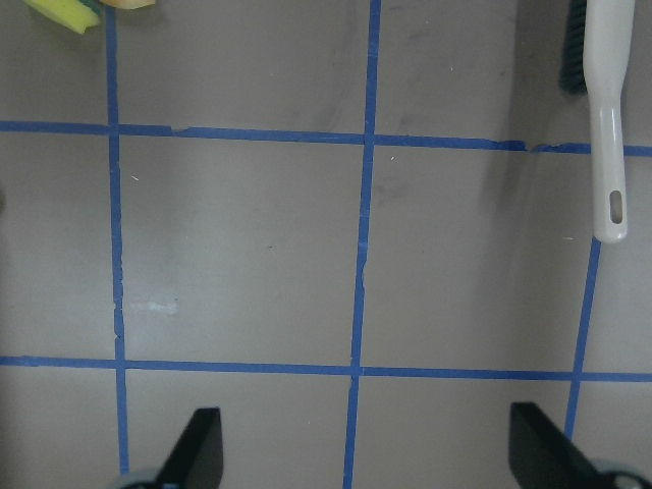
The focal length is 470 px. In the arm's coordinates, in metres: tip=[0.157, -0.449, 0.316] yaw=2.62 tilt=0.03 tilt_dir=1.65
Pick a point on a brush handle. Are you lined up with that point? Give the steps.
Brush handle: at (609, 17)
Going straight down, the gripper lands at: (336, 265)
Gap right in the image ≈ 0.229 m
Gap up in the image ≈ 0.217 m
Image right, in the arm's axes = (cos(yaw), sin(yaw)) = (cos(2.62), sin(2.62)) = (-0.867, 0.498)
Image up, in the arm's axes = (-sin(yaw), cos(yaw)) = (-0.498, -0.867)
Move = gap right * image right + gap up * image up = 0.229 * (-0.867, 0.498) + 0.217 * (-0.498, -0.867) = (-0.307, -0.074) m
Target = tip + move = (0.157, -0.449) + (-0.307, -0.074) = (-0.150, -0.523) m
Length of the move = sqrt((-0.307)^2 + (-0.074)^2) = 0.316 m
Lined up (within 0.02 m)? 0.316 >= 0.02, so no
